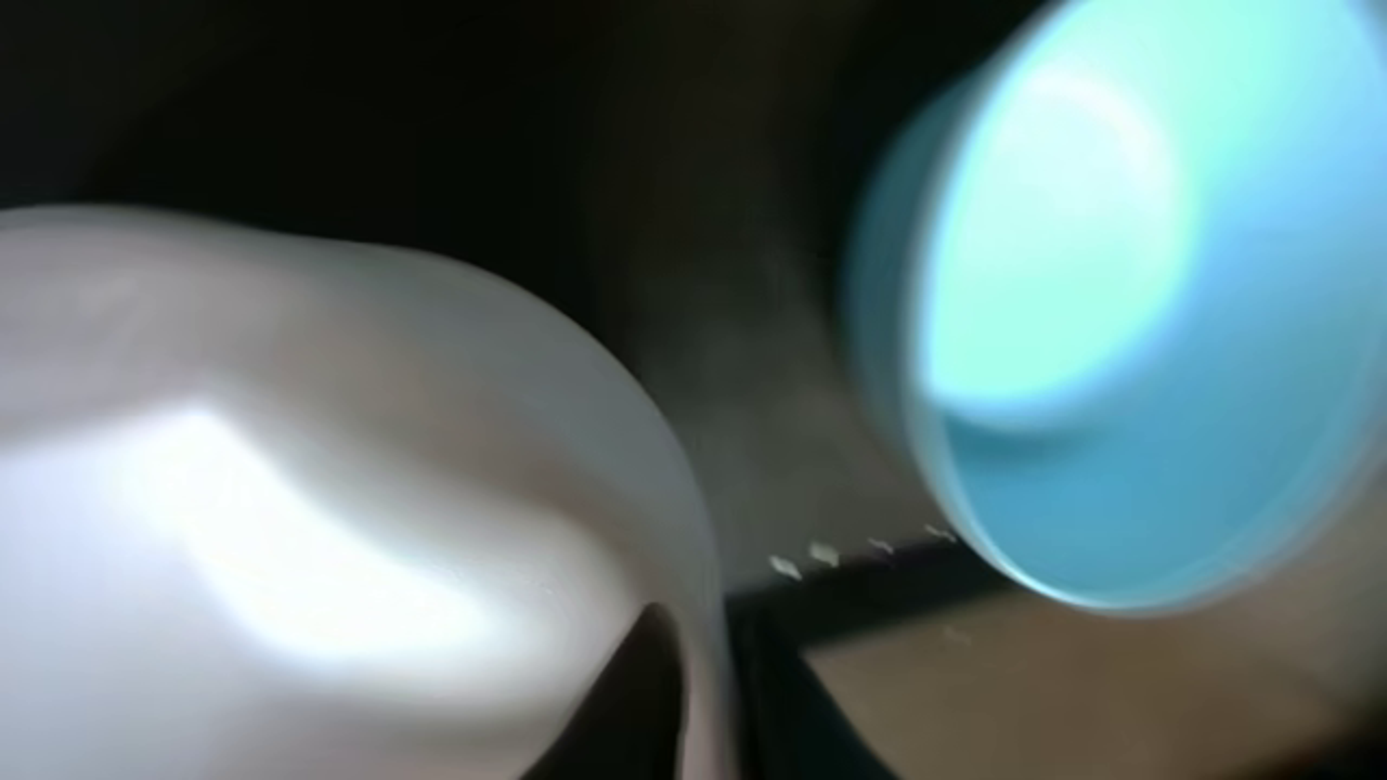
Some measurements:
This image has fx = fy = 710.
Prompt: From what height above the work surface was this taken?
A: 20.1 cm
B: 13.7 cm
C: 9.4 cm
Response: B

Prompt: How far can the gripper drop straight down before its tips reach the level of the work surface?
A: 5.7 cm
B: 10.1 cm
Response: A

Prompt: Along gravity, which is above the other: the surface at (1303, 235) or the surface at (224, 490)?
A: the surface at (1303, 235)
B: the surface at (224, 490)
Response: A

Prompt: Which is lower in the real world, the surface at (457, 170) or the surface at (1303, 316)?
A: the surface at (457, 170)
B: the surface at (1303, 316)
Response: A

